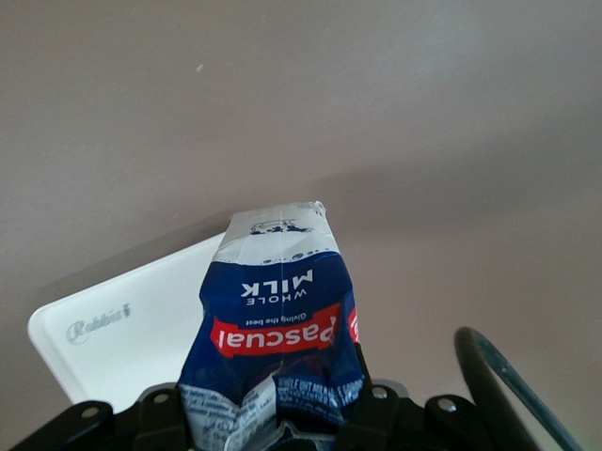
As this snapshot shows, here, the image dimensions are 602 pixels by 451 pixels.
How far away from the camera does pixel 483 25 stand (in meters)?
0.369

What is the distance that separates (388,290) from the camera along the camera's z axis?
432 mm

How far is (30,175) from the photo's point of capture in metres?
0.385

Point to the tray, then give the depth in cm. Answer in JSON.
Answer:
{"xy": [123, 343], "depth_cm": 42.8}

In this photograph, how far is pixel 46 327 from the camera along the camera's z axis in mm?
420

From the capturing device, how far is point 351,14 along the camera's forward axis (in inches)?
14.28

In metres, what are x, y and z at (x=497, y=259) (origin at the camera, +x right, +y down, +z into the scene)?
(0.230, 0.039, 0.429)

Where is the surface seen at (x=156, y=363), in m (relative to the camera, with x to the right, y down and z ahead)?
(-0.177, 0.165, 0.436)

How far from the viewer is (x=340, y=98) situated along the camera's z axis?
381 mm

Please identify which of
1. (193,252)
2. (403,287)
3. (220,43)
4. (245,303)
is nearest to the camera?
(245,303)

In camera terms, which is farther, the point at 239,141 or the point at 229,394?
the point at 239,141

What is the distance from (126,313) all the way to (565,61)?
556 millimetres

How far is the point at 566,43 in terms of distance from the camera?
1.235 ft

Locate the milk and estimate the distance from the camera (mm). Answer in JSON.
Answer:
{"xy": [273, 320], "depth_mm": 146}

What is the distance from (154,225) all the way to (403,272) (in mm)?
288

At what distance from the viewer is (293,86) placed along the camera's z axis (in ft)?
1.235

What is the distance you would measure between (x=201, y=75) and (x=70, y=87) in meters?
0.135

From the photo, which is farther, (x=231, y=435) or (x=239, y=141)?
(x=239, y=141)

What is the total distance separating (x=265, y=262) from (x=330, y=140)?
0.775 ft
